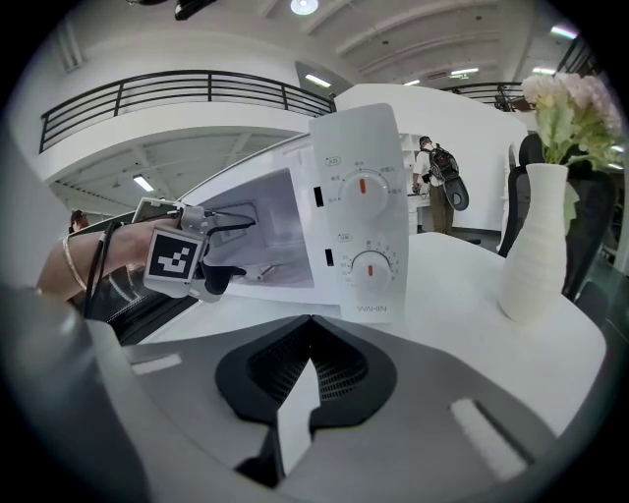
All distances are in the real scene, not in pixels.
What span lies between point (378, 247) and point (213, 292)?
201mm

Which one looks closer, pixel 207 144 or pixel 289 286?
pixel 289 286

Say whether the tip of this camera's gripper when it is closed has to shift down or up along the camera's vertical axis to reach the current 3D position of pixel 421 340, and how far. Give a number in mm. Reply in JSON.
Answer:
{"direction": "down", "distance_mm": 76}

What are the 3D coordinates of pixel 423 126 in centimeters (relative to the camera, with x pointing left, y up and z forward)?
(-193.3, 218.5, 187.2)

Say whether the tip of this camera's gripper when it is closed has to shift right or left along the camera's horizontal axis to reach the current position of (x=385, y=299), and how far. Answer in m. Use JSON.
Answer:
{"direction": "right", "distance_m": 0.088}

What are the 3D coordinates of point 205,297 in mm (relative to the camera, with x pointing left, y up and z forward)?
(137, -62, 157)

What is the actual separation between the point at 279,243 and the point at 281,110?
301.9cm

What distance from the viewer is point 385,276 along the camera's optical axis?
0.439 feet

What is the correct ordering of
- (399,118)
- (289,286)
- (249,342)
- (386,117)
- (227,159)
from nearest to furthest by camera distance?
(249,342) → (386,117) → (289,286) → (399,118) → (227,159)

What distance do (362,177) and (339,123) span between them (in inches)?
2.19

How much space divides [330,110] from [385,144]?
440.4 cm

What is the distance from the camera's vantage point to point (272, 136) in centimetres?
251.5

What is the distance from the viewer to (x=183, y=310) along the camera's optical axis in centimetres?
25.0

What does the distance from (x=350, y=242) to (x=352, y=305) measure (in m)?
0.082

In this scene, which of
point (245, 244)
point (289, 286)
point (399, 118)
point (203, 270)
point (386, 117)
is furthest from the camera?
point (399, 118)

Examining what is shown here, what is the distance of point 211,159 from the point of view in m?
2.712

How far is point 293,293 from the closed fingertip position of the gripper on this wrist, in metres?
0.141

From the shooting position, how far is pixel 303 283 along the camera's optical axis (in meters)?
0.243

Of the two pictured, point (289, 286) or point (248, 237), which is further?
point (248, 237)

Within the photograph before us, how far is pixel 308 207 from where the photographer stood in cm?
17.5

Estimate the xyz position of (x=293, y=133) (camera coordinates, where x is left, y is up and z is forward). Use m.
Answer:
(0.435, 2.258, 2.496)

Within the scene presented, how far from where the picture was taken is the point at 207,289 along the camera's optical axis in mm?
159

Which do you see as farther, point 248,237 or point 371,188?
point 248,237

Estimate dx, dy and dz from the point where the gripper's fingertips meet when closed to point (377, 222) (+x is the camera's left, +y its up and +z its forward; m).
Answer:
(-0.064, 0.076, 0.022)

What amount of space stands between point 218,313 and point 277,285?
0.175 metres

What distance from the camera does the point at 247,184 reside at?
193 millimetres

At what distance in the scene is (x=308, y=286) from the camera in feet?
0.760
